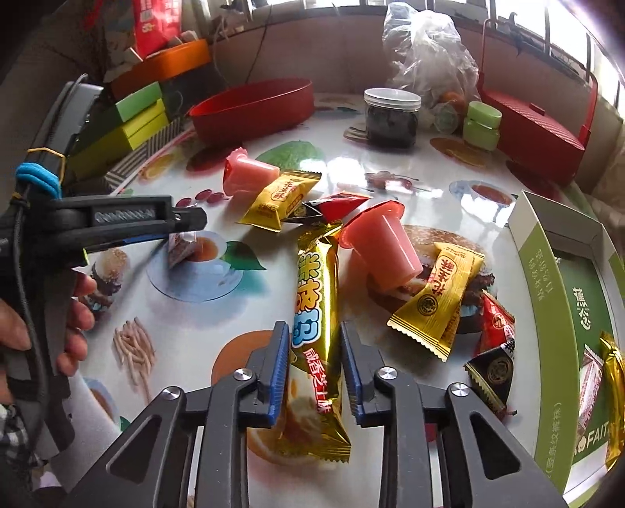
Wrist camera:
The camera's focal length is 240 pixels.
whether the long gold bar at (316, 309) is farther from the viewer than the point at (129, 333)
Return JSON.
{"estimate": false}
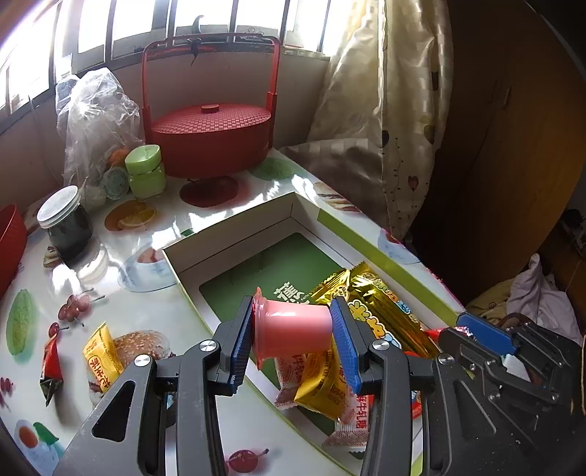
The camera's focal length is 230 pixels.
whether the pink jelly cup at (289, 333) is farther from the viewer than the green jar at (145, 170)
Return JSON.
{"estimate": false}
